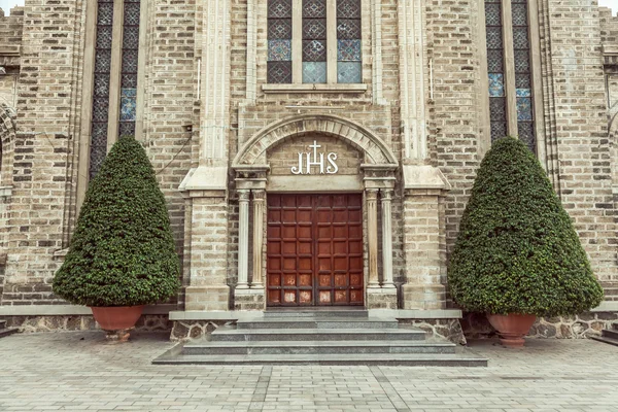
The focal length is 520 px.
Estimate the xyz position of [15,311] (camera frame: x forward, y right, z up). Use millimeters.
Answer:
(10859, -6170, -2223)

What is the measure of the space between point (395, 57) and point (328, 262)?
14.5 ft

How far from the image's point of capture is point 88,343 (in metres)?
9.63

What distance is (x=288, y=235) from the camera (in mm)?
10594

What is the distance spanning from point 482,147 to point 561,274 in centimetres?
366

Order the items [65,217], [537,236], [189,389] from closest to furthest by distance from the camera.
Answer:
[189,389] < [537,236] < [65,217]

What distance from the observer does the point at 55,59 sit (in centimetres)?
1162

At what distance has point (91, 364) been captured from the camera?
7.93 meters

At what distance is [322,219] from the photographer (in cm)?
1060

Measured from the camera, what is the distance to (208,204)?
10.0 m

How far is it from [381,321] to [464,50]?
6.33 meters

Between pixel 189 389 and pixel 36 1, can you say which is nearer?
pixel 189 389

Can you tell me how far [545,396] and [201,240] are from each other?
6.40m

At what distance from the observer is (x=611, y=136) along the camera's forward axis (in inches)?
459

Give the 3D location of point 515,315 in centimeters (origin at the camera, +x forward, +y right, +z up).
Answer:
(934, 374, -199)

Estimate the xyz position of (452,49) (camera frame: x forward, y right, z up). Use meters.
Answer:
(11.48, 3.20, 3.47)

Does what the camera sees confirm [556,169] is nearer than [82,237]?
No

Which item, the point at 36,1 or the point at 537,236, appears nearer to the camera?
the point at 537,236

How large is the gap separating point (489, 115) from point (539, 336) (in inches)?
195

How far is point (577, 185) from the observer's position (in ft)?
37.2

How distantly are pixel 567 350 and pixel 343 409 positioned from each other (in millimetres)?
5698

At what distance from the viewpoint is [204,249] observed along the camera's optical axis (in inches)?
391

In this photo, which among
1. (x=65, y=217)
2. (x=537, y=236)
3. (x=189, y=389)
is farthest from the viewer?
(x=65, y=217)
